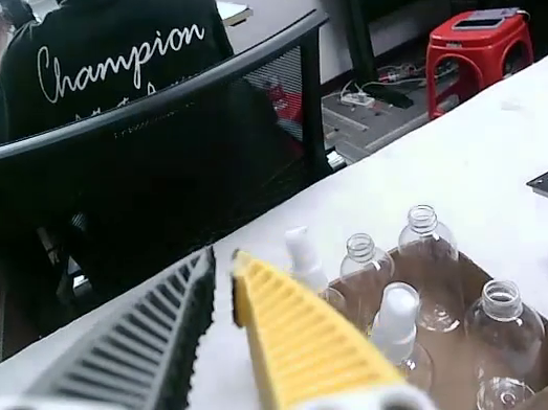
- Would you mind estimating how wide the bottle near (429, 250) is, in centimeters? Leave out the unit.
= 3.9
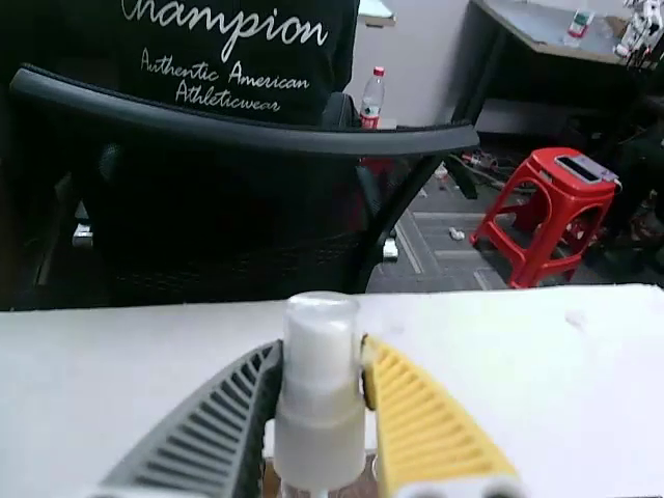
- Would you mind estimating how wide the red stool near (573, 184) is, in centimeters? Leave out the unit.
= 39.0
